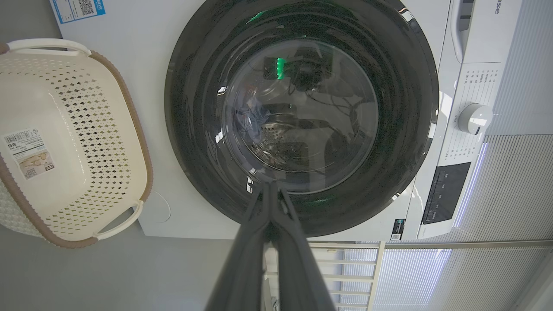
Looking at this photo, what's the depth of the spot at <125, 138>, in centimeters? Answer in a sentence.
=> Its depth is about 43.7 cm.
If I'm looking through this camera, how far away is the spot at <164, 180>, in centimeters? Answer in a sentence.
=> It's about 49.5 cm away.
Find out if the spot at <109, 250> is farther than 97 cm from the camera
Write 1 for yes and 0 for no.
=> 0
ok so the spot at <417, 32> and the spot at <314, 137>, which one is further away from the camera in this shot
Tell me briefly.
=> The spot at <314, 137>.
